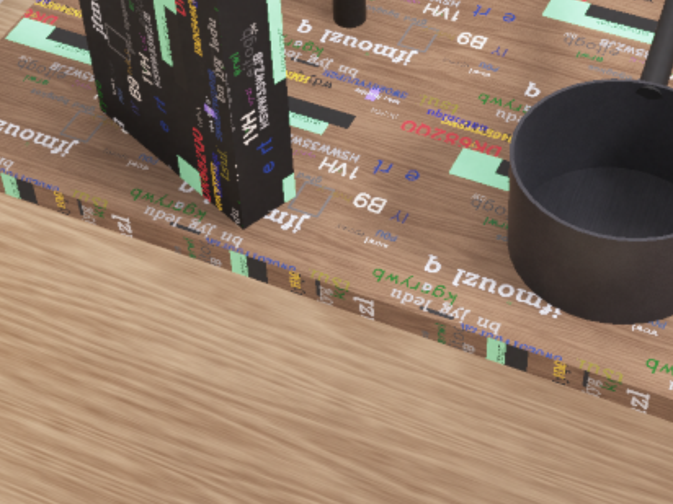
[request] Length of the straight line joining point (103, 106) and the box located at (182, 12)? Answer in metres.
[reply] It's about 0.24 m.
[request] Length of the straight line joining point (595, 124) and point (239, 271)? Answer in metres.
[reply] It's about 0.31 m.
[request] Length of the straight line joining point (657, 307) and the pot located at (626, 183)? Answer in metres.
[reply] It's about 0.14 m.
